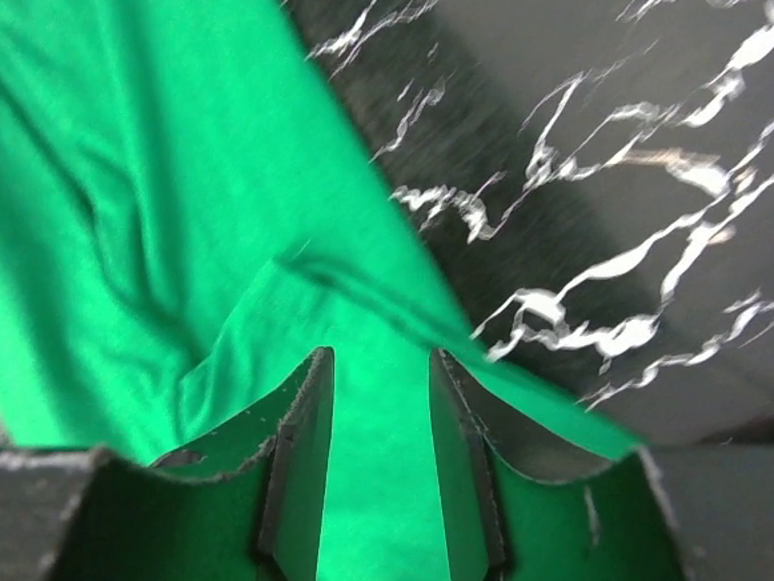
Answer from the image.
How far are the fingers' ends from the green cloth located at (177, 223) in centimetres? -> 11.5
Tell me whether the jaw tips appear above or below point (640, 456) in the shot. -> above
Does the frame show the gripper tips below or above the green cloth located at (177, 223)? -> below
